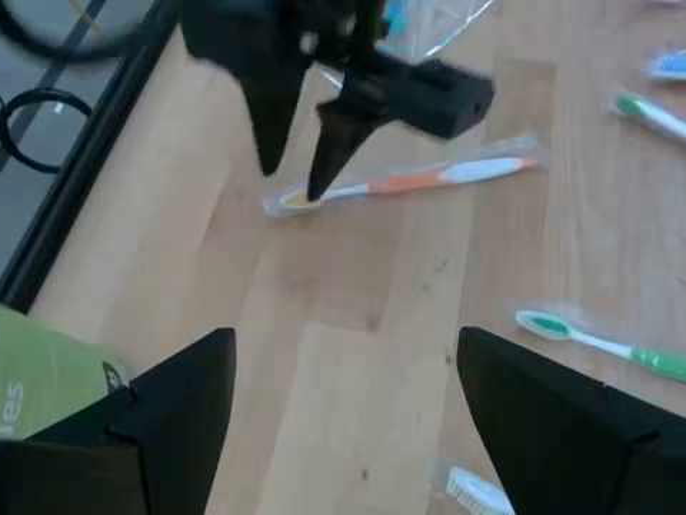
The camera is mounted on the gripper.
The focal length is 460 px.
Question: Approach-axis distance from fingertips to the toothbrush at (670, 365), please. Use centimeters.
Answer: 12.8

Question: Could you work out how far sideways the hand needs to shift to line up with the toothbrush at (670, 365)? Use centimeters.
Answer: right: 19.9

